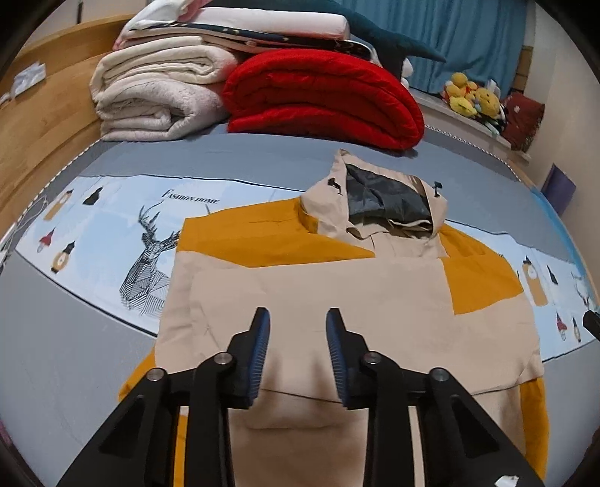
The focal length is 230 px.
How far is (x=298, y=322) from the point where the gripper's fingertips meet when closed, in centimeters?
10.8

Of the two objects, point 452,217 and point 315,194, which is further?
point 452,217

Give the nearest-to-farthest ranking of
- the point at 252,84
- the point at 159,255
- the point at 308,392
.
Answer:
the point at 308,392 → the point at 159,255 → the point at 252,84

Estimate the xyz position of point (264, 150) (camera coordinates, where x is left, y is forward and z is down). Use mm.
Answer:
(81, 505, -250)

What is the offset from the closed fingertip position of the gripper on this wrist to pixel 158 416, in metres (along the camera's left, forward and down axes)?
(0.043, -0.082, 0.015)

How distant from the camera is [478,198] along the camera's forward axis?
487 millimetres

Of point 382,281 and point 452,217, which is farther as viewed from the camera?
point 452,217

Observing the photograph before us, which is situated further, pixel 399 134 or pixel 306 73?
pixel 399 134

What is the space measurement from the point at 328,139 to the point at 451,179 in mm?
374

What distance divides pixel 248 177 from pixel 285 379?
1.212ft

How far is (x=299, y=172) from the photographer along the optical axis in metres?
0.45

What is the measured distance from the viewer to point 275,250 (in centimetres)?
26.8

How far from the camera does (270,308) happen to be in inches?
9.22

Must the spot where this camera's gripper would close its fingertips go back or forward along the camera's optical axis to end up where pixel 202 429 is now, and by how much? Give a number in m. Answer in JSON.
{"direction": "back", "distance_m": 0.085}

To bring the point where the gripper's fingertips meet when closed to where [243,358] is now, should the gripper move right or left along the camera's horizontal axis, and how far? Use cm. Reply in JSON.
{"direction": "left", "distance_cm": 2.1}

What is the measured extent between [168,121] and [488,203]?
944mm

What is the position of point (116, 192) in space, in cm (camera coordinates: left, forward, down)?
(40.7, 38.2, -13.9)

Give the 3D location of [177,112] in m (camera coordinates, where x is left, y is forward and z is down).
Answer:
(0.341, 0.491, -0.400)

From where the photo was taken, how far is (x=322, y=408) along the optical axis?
179mm

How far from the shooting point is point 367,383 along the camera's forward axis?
0.223 feet

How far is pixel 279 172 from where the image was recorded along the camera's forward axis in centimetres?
44.6

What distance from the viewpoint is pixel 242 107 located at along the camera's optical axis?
0.51m

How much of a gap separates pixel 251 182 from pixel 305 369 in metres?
0.34

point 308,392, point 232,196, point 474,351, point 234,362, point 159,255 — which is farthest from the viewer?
point 232,196

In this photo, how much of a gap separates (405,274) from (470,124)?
1104 mm

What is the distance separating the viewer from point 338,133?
55.8 centimetres

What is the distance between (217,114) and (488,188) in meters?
0.89
